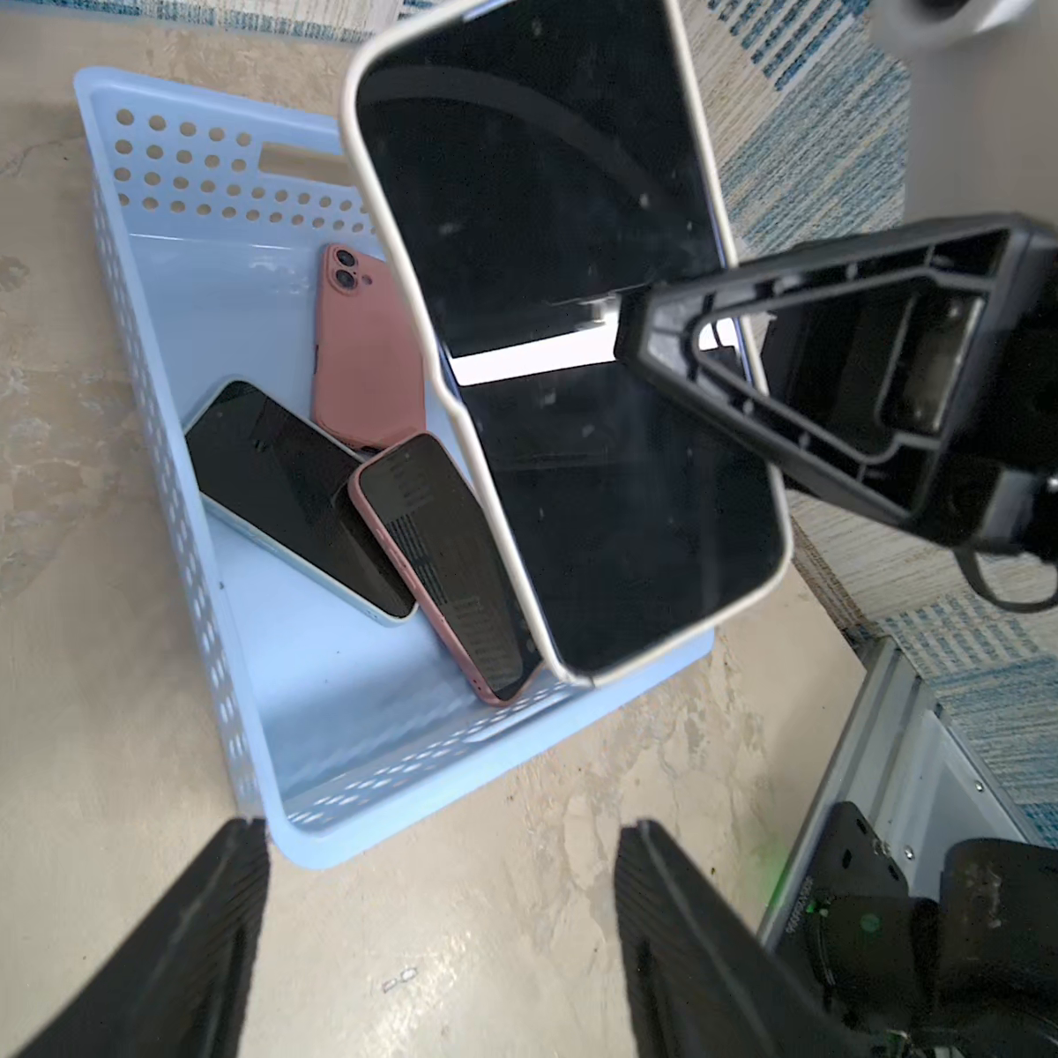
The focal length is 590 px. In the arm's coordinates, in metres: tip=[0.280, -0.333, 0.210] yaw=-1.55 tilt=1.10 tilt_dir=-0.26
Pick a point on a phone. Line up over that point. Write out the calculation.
Phone: at (545, 183)
Going straight down, the gripper lands at: (229, 886)
Gap right in the picture ≈ -0.002 m
Gap up in the picture ≈ 0.107 m
Picture right, in the arm's axes = (cos(yaw), sin(yaw)) = (cos(-1.55), sin(-1.55)) = (0.021, -1.000)
Picture up, in the arm's axes = (-sin(yaw), cos(yaw)) = (1.000, 0.021)
Move = gap right × picture right + gap up × picture up = -0.002 × (0.021, -1.000) + 0.107 × (1.000, 0.021) = (0.107, 0.004) m
Goal = tip + move = (0.280, -0.333) + (0.107, 0.004) = (0.387, -0.329) m
Distance to move = √(0.107² + 0.004²) = 0.107 m
Lined up already (within 0.02 m)? 0.107 ≥ 0.02, so no
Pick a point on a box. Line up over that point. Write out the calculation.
Box: at (178, 173)
Going straight down, the gripper lands at: (229, 886)
Gap right in the picture ≈ -0.093 m
Gap up in the picture ≈ 0.296 m
Picture right, in the arm's axes = (cos(yaw), sin(yaw)) = (cos(-1.55), sin(-1.55)) = (0.021, -1.000)
Picture up, in the arm's axes = (-sin(yaw), cos(yaw)) = (1.000, 0.021)
Move = gap right × picture right + gap up × picture up = -0.093 × (0.021, -1.000) + 0.296 × (1.000, 0.021) = (0.294, 0.099) m
Goal = tip + move = (0.280, -0.333) + (0.294, 0.099) = (0.574, -0.234) m
Distance to move = √(0.294² + 0.099²) = 0.310 m
Lined up already (within 0.02 m)? 0.310 ≥ 0.02, so no
